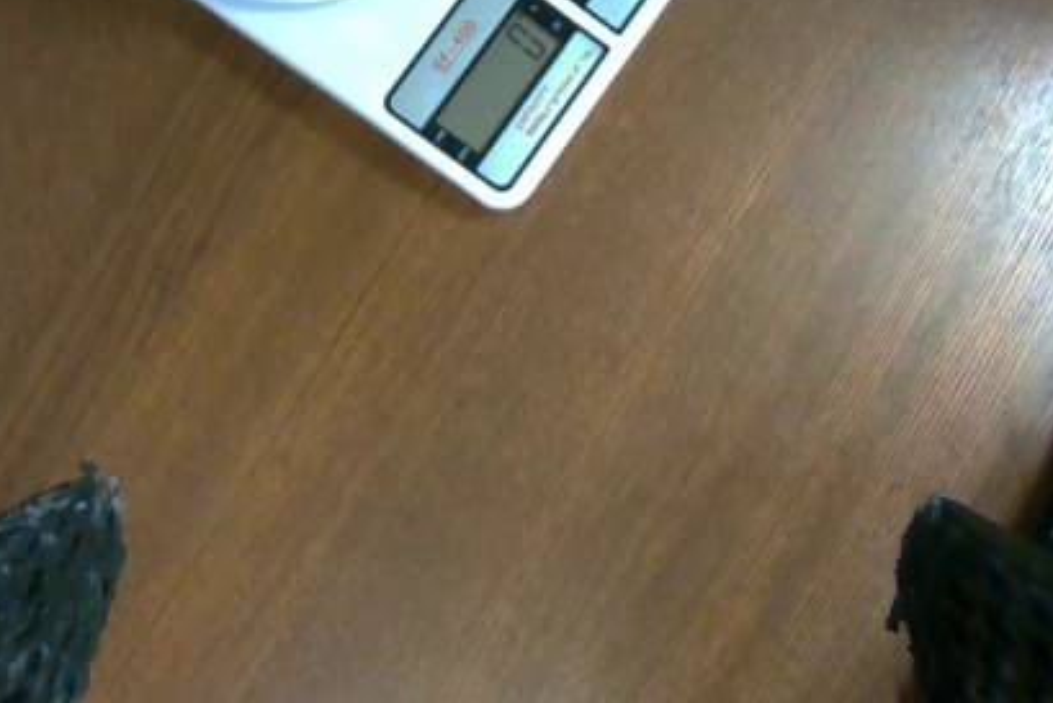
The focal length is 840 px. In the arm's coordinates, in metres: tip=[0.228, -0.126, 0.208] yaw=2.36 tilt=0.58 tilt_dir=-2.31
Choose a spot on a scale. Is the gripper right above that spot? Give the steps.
Scale: at (462, 9)
Spot straight below the gripper: (536, 401)
Gap right in the picture ≈ -0.028 m
Gap up in the picture ≈ 0.143 m
Picture right, in the arm's axes = (cos(yaw), sin(yaw)) = (cos(2.36), sin(2.36)) = (-0.710, 0.704)
Picture up, in the arm's axes = (-sin(yaw), cos(yaw)) = (-0.704, -0.710)
Move = gap right × picture right + gap up × picture up = -0.028 × (-0.710, 0.704) + 0.143 × (-0.704, -0.710) = (-0.081, -0.121) m
Target = tip + move = (0.228, -0.126) + (-0.081, -0.121) = (0.147, -0.247) m
Length of the move = √((-0.081)² + (-0.121)²) = 0.146 m
Lined up (within 0.02 m)? 0.146 ≥ 0.02, so no
